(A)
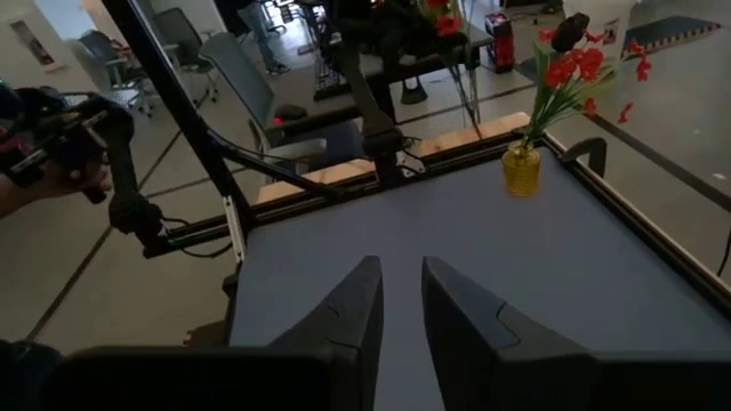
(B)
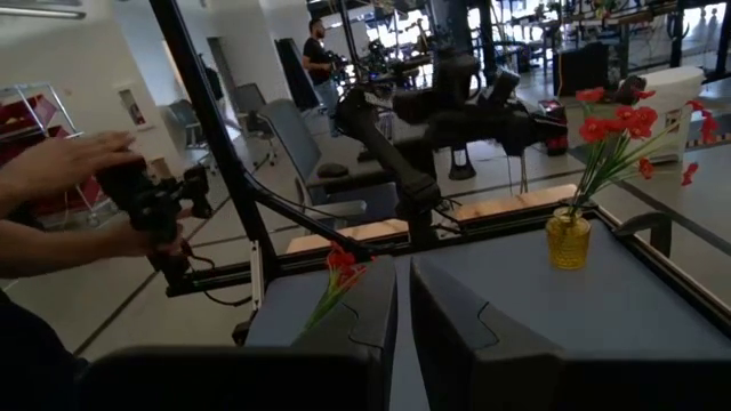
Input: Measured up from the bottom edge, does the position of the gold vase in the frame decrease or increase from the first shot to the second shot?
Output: decrease
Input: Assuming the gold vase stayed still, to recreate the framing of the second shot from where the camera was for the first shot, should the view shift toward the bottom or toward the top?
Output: toward the top
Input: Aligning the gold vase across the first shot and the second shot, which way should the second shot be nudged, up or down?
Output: up
